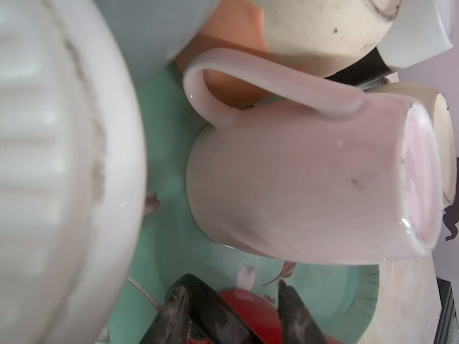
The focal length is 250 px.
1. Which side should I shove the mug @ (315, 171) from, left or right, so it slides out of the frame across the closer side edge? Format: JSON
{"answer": "left"}
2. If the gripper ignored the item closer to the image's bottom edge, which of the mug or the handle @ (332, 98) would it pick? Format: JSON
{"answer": "the handle"}
